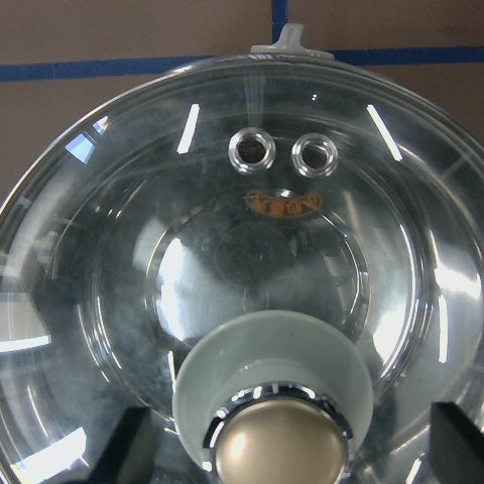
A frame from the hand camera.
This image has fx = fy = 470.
How far away is the pot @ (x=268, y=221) from the hand's fingertips? No need to be exact.
Distance is 11cm.
Work out how far the gold knob is from the camera's viewpoint. No need to be exact.
About 13cm from the camera.
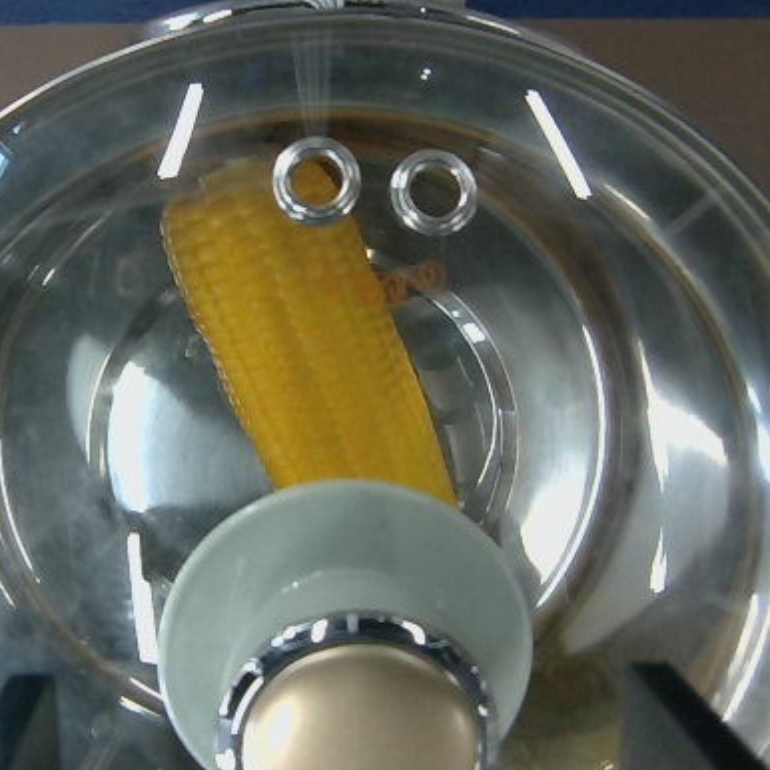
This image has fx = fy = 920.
How far away is the pot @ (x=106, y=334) from the hand's fingertips? No need to be exact.
Distance is 14cm.
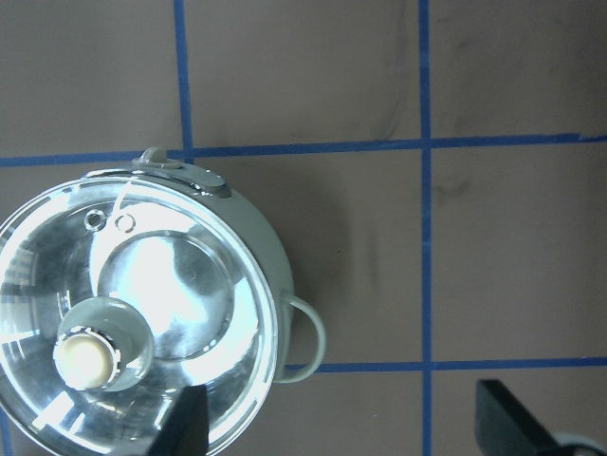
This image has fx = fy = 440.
How far away is the pot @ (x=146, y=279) from the hand's fingertips? No need to be exact.
Distance is 29cm.
